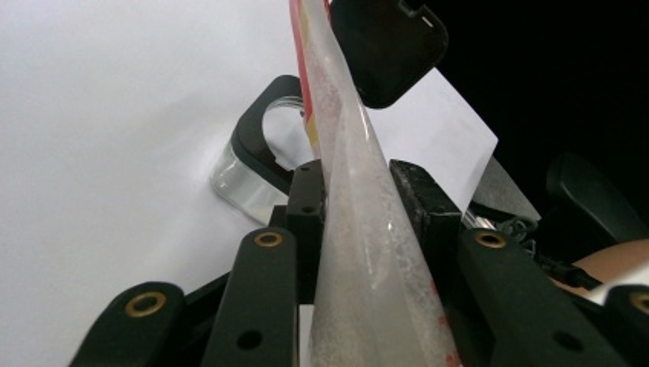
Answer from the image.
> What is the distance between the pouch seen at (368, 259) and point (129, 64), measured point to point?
26.8 centimetres
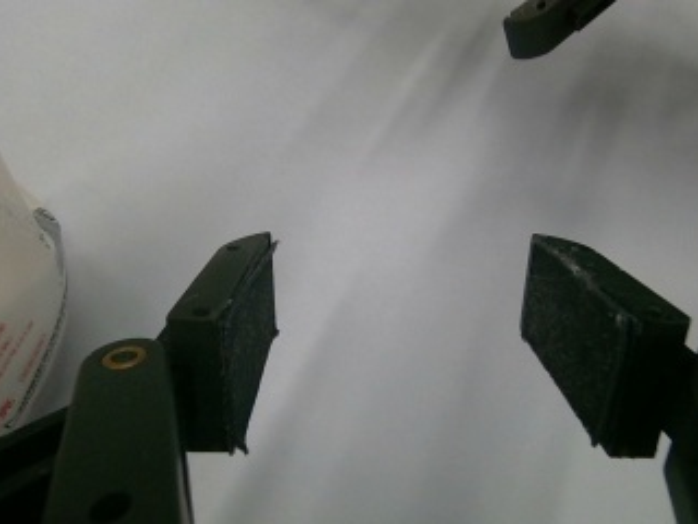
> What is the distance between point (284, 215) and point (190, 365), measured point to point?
13.9 centimetres
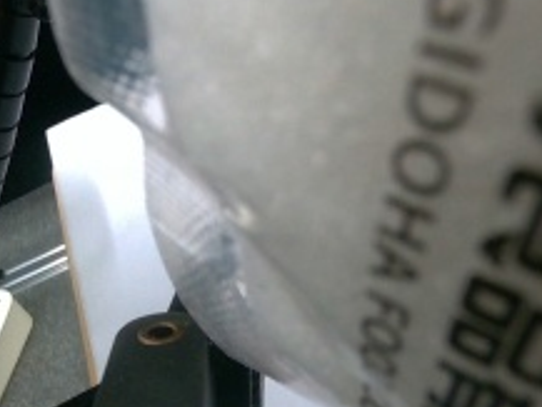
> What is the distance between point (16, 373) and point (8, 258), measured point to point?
34.9 centimetres
